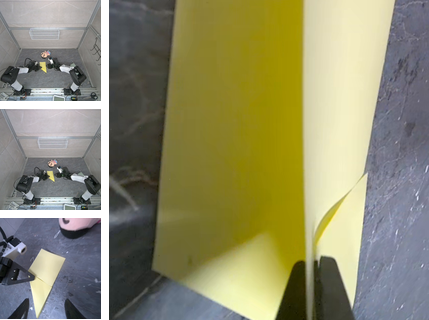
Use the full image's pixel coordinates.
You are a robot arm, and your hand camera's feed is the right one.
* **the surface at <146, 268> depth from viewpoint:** 0.089 metres
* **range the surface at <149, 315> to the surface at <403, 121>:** 0.142 metres
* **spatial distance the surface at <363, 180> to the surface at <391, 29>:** 0.067 metres
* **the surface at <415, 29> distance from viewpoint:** 0.154 metres
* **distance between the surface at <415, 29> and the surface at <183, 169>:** 0.130 metres
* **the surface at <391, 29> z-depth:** 0.137 metres
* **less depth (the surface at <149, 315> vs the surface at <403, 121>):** the surface at <149, 315>
